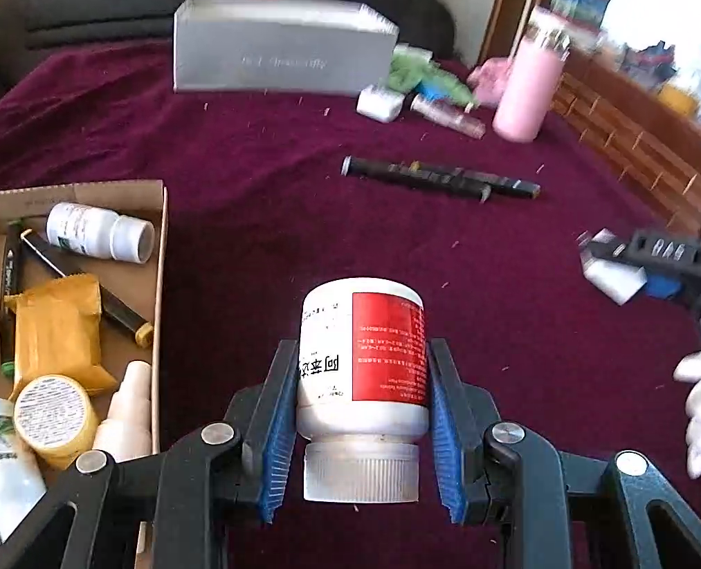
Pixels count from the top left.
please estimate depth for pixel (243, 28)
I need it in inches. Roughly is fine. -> 17 in.
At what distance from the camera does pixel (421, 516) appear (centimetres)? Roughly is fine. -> 19 cm.
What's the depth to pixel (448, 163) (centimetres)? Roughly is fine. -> 45 cm.
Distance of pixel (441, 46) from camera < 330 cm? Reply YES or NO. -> YES.
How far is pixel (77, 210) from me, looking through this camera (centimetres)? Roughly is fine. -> 24 cm.
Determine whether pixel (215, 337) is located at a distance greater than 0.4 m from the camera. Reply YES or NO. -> NO.
